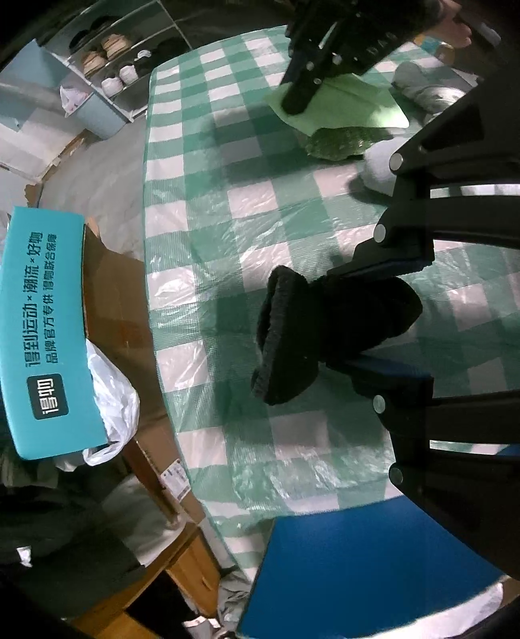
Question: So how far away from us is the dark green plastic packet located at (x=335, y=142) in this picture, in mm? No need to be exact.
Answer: 154 millimeters

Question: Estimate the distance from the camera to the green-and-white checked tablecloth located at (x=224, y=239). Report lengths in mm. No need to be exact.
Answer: 168 millimeters

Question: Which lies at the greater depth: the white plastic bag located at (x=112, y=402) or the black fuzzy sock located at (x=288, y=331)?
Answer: the white plastic bag

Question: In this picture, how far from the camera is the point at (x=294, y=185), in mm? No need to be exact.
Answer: 167 millimeters

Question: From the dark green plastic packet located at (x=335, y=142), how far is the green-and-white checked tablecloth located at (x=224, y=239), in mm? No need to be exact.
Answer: 121 millimeters

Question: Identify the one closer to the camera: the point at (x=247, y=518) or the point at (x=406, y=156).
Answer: the point at (x=406, y=156)

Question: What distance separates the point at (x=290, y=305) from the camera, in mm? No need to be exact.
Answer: 84 millimeters

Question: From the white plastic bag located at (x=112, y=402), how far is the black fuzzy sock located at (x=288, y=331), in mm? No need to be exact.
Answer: 283 millimeters

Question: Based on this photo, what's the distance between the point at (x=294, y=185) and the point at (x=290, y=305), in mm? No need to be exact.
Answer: 129 millimeters

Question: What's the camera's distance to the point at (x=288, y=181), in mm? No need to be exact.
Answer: 168 millimeters

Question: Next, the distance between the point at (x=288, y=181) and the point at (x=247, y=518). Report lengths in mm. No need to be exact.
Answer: 263 millimeters

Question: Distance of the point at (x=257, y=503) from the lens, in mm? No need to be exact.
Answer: 137 millimeters

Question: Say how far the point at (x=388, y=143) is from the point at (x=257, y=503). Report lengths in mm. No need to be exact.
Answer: 257 millimeters

